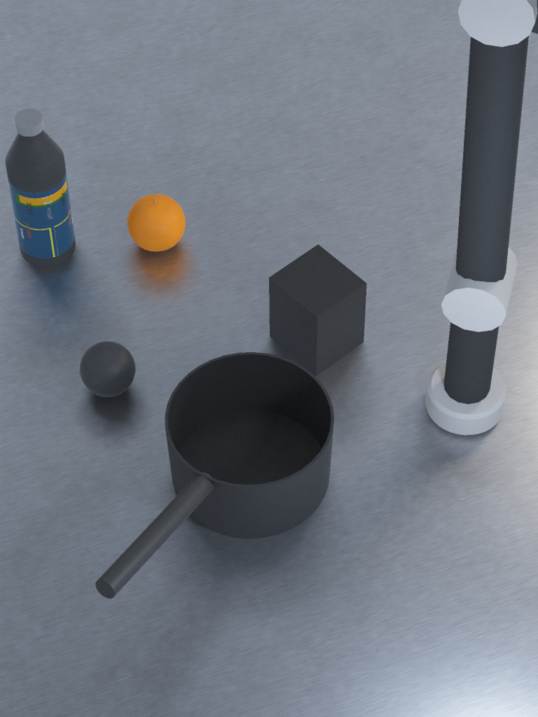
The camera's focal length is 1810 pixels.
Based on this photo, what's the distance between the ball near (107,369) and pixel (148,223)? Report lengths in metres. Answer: ~0.21 meters
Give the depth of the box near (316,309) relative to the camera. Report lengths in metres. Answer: ~1.90 meters
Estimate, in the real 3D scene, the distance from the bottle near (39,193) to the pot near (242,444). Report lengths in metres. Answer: ~0.36 meters
